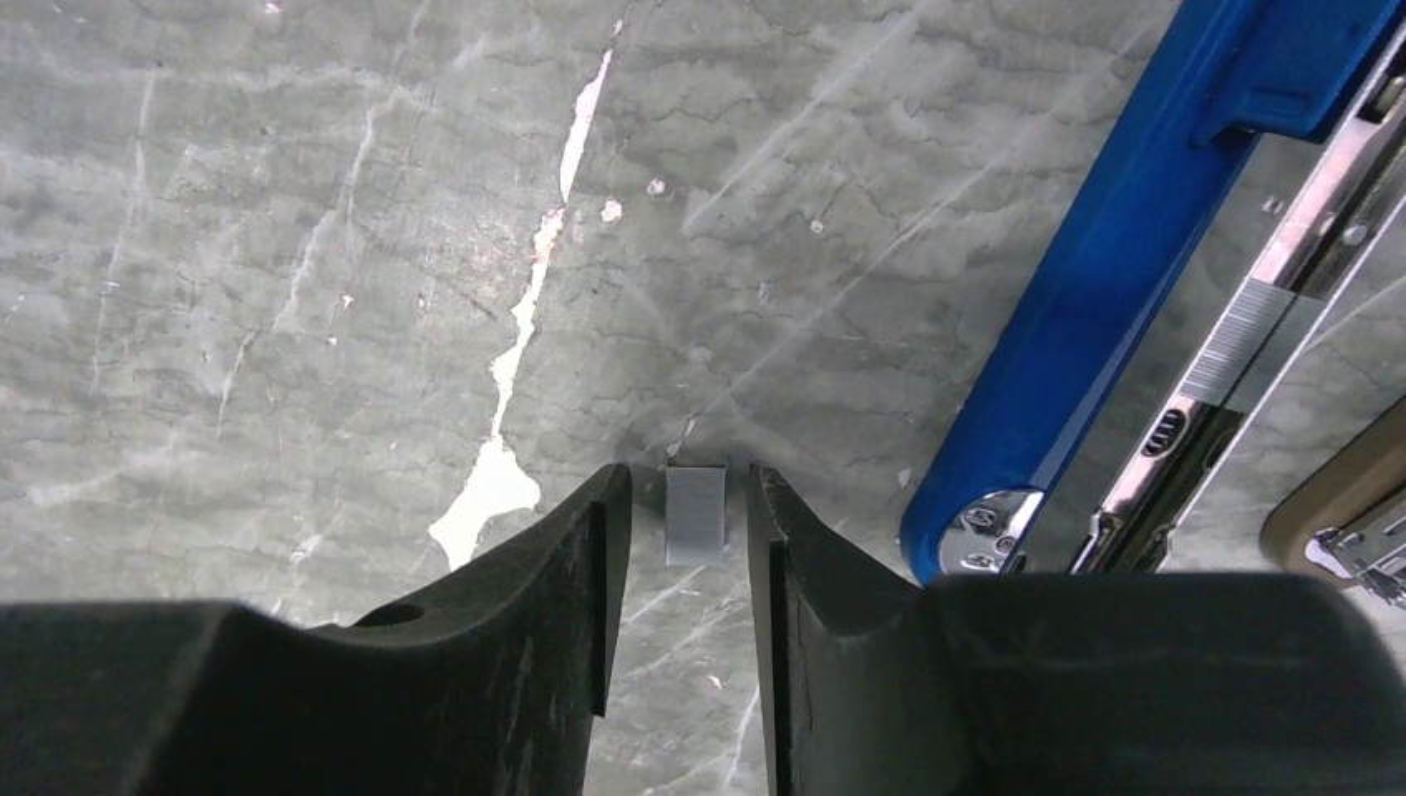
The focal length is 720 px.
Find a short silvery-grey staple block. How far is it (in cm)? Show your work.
Pixel: (695, 514)
Edge pixels: (665, 515), (725, 515)
Apparent size = 725 − 665 = 60 px
Actual size ≈ 1.3 cm
Depth = focal length × actual size / apparent size = 720 × 1.3 / 60 = 15.6 cm
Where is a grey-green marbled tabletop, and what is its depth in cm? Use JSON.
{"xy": [249, 249], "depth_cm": 12.7}
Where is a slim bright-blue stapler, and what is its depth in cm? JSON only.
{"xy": [1115, 267], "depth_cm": 12.3}
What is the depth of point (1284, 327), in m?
0.104
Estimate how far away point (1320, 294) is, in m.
0.103
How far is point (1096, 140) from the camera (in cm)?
12.1
